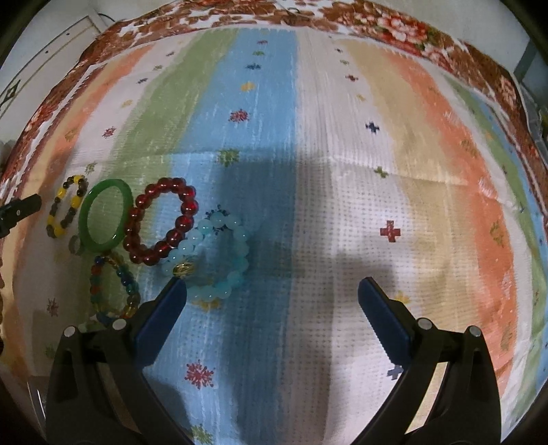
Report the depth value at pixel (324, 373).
About 111 mm from the camera.
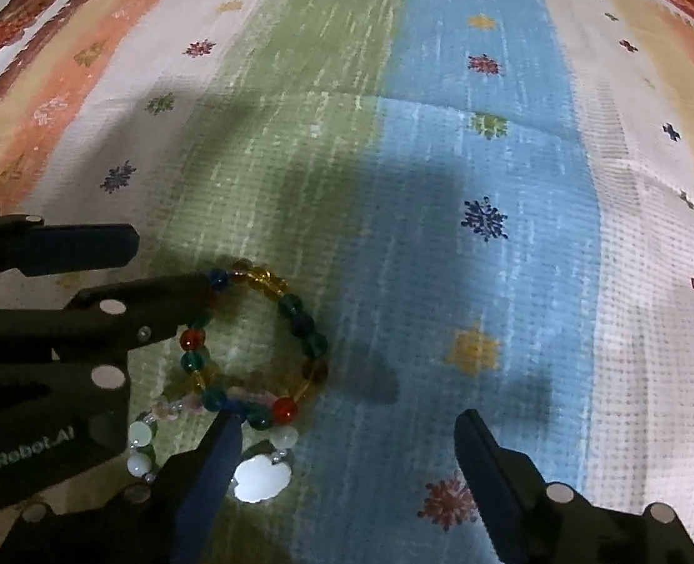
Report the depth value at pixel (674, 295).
About 145 mm from the camera.
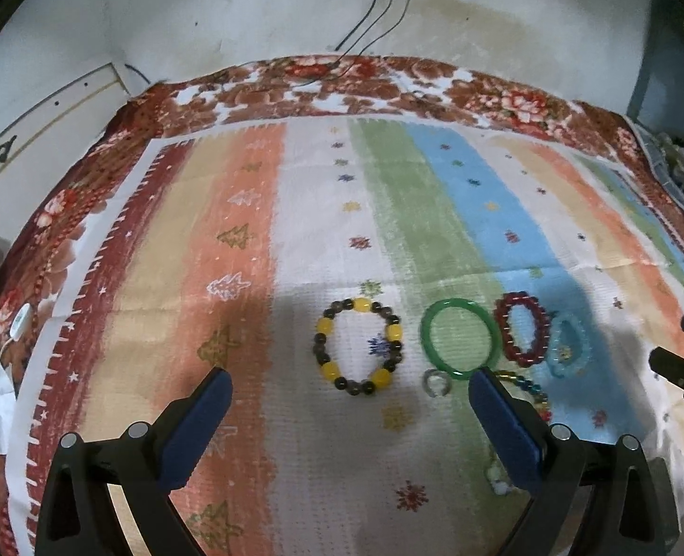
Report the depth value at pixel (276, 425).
About 178 mm from the camera.
